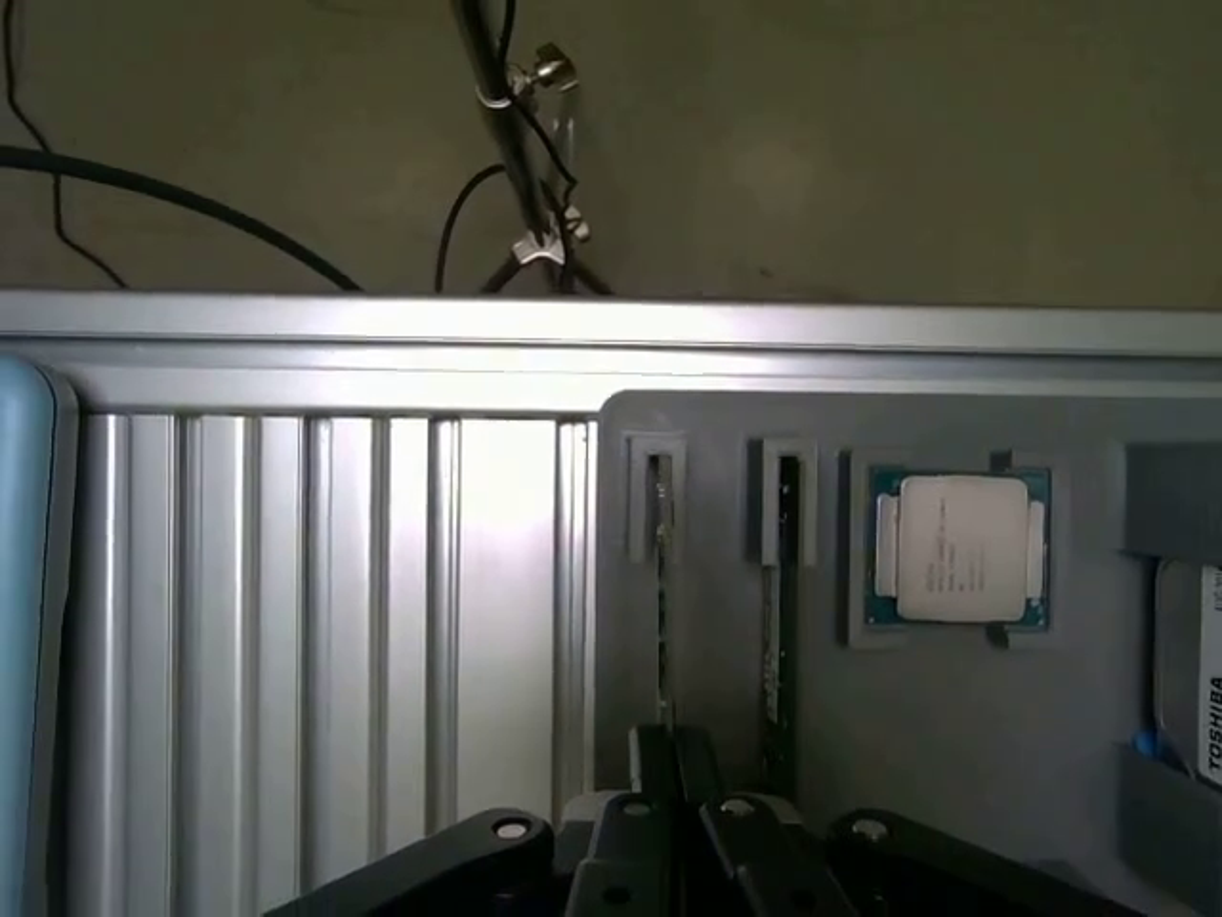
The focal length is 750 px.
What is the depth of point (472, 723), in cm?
23.5
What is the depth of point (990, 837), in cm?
22.9
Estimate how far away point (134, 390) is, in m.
0.230
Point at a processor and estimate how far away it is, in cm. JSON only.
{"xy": [963, 553], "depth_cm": 21.5}
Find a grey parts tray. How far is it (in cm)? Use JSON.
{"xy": [1072, 767], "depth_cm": 22.9}
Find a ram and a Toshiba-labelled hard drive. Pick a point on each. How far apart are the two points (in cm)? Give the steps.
Ram: at (661, 575), depth ≈ 21.6 cm
Toshiba-labelled hard drive: at (1192, 669), depth ≈ 20.8 cm
Difference in the image plane ≈ 15.0 cm
Depth difference = 21.6 - 20.8 = 0.8 cm
Total distance = √(difference in the image plane² + depth difference²) = √(15.0² + 0.8²) = 15.0 cm
